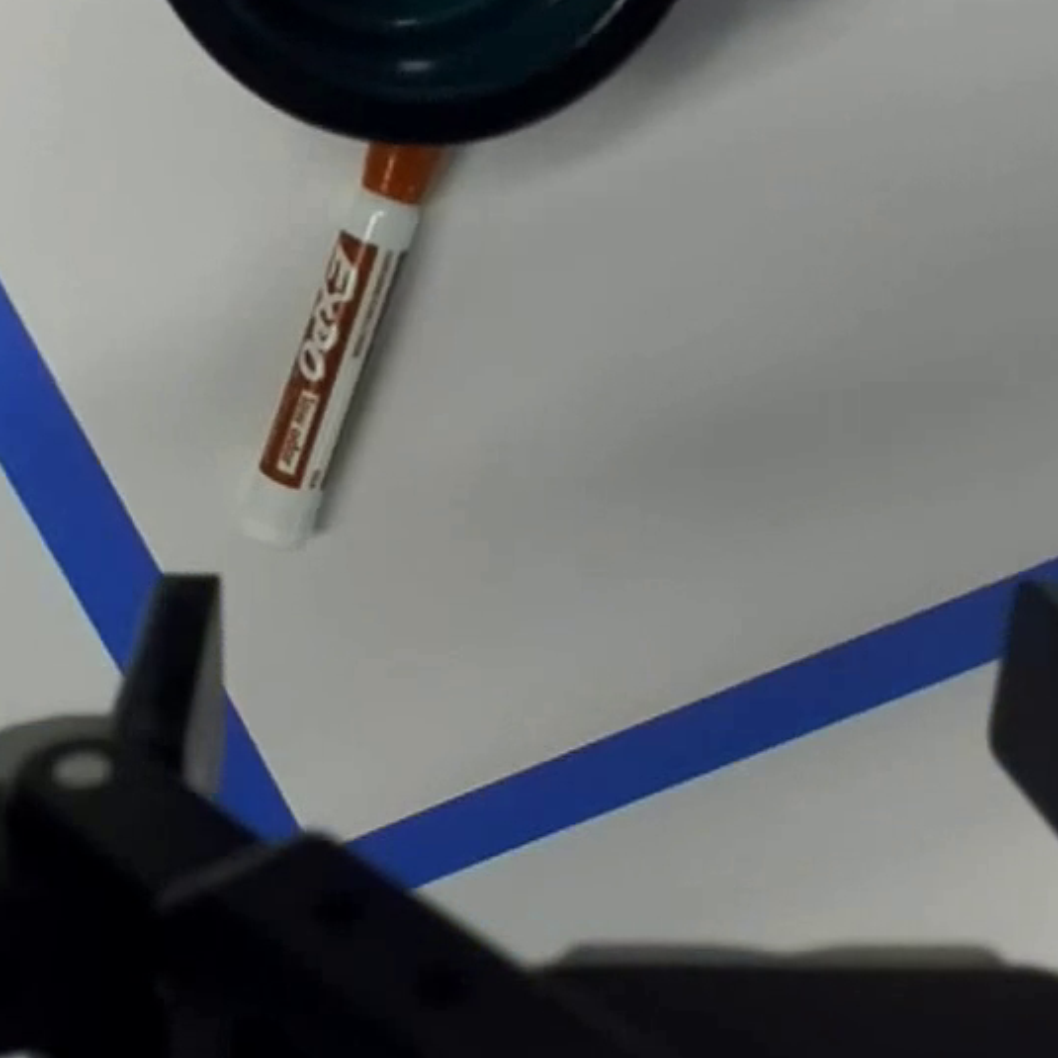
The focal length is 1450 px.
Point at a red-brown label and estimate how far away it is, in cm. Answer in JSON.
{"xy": [352, 256], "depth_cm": 34.3}
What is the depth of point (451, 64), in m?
0.262
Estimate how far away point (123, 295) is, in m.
0.357
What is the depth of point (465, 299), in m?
0.360
